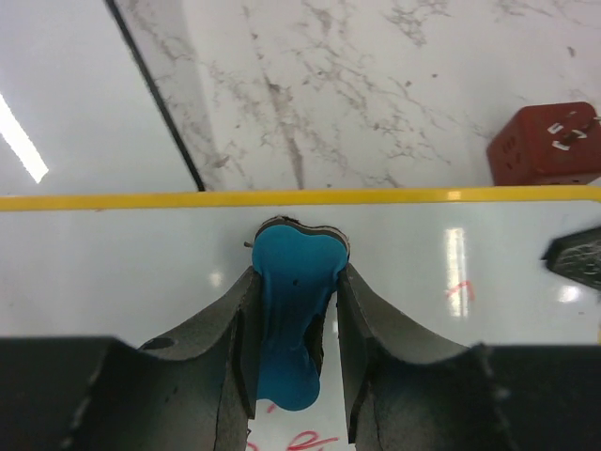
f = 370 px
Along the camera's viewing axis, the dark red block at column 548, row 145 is 25 cm out.
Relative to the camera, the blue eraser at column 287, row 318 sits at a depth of 13 cm.
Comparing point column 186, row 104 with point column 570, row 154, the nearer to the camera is point column 570, row 154.
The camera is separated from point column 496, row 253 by 16 cm.
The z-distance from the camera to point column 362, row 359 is 9 cm.
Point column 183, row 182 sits 25 cm from the camera.
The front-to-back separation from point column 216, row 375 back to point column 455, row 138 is 25 cm.
